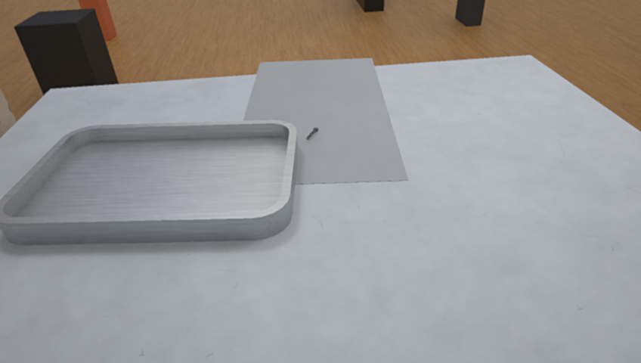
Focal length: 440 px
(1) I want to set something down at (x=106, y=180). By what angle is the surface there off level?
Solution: ~0°
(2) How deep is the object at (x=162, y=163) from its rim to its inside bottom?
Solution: ~18 mm
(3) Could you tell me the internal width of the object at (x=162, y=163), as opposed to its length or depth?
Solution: ~173 mm
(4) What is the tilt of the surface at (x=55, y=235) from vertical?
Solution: ~0°
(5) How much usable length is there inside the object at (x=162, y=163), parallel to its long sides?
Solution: ~271 mm
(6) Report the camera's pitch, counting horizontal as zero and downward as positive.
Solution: ~35°
